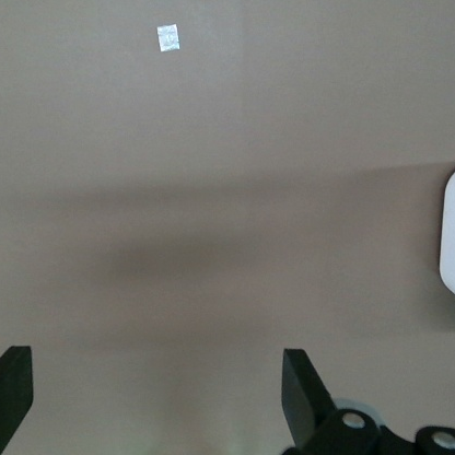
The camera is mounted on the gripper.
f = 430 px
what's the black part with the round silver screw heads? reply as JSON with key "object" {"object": "gripper finger"}
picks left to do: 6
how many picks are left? 6 picks
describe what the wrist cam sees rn A mostly bare grey-beige surface with a few things near the edges: a small pale square, part of a white rounded object and black gripper fingers.
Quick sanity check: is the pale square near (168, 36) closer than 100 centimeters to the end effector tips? yes
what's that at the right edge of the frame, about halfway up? It's a white object with rounded corners, mostly cut off by the frame.
